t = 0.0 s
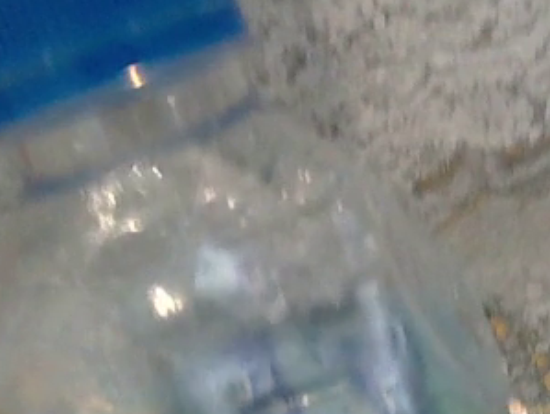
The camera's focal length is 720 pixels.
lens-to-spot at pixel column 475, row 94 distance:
4 inches
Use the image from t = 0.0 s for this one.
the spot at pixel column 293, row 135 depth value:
4 inches
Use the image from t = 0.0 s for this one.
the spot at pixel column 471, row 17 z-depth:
4 inches
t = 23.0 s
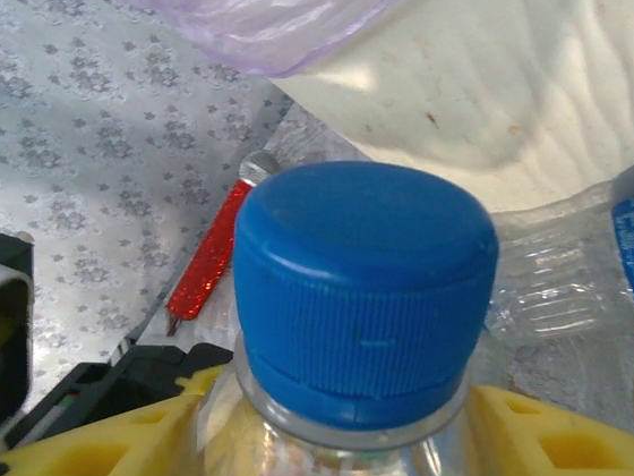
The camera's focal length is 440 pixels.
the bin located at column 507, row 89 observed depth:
7 inches
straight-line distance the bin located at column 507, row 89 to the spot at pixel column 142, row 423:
7 inches
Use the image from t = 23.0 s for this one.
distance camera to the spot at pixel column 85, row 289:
25 inches
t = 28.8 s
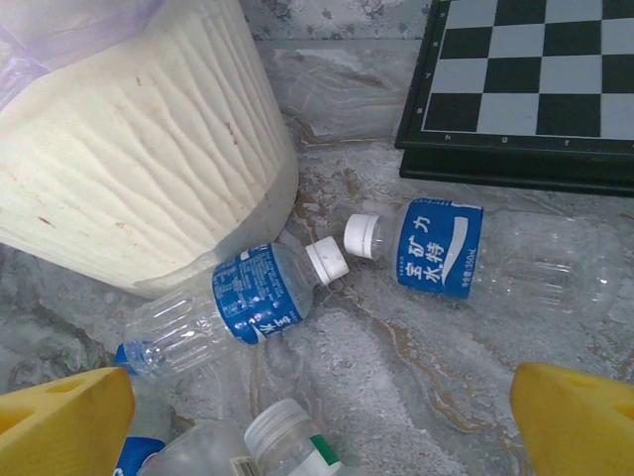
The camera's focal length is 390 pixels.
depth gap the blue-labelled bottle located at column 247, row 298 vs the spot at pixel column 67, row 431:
7 inches
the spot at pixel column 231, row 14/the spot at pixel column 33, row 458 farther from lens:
the spot at pixel column 231, row 14
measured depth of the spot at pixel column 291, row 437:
9 inches
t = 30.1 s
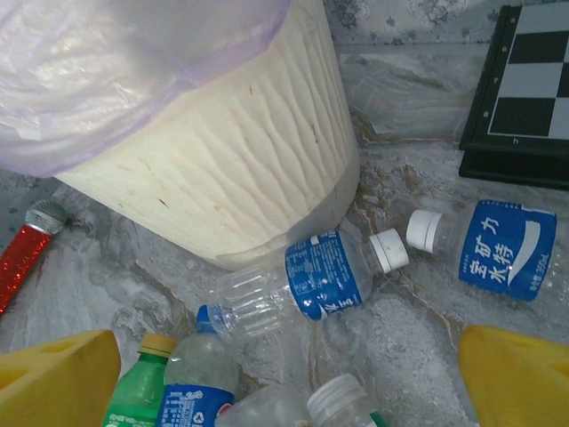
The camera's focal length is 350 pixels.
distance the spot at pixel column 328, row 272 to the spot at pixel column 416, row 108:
9 inches
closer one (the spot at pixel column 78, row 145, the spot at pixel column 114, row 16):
the spot at pixel column 114, row 16
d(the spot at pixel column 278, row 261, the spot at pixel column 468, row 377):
8 inches
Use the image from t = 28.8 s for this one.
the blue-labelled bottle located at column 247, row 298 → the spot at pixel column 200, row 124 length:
4 inches
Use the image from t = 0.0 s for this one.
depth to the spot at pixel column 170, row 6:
3 inches
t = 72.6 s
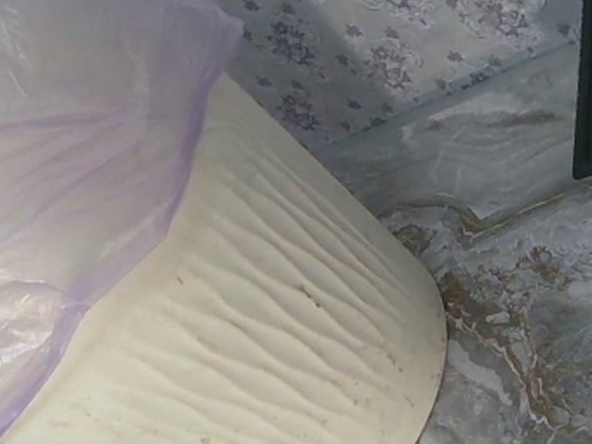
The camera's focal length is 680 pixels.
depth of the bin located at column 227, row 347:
12 inches
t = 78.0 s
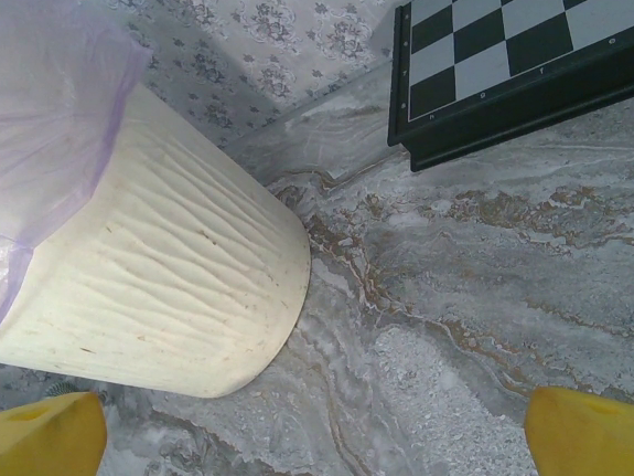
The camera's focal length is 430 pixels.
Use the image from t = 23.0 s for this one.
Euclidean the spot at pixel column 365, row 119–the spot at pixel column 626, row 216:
5 inches
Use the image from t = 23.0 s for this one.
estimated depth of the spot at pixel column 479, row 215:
3 inches
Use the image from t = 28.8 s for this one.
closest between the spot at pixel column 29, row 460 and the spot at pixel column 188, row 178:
the spot at pixel column 29, row 460
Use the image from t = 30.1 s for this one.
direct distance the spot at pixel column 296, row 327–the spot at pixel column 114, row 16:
10 inches
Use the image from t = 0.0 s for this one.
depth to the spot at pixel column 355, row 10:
4 inches
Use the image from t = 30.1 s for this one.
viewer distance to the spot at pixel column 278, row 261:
11 inches
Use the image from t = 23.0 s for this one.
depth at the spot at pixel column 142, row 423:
3 inches
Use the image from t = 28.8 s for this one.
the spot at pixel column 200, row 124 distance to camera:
8 inches
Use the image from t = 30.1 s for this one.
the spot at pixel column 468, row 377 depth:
4 inches
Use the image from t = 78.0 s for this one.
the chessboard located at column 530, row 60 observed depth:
12 inches
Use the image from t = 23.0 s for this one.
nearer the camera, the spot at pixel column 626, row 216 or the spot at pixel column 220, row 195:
the spot at pixel column 626, row 216
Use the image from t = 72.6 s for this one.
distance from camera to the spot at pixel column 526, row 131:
19 inches
